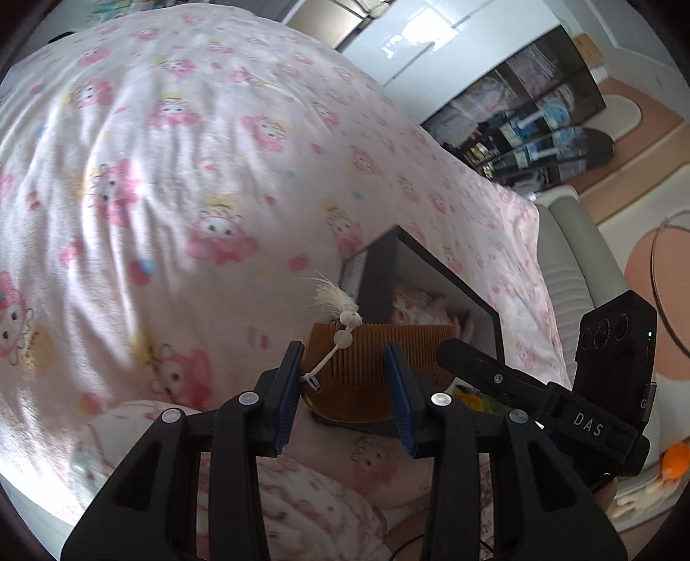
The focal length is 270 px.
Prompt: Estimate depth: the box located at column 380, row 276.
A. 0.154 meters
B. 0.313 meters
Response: B

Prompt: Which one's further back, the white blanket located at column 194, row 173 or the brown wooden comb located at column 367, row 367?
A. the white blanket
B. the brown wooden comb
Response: A

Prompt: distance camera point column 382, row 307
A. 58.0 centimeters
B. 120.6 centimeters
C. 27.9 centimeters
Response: C

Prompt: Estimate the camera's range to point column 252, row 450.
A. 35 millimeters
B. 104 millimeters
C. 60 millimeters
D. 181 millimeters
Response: C

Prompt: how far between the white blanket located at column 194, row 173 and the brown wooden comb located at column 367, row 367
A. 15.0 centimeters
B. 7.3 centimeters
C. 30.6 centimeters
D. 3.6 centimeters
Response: C

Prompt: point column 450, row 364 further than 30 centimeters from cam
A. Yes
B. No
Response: B

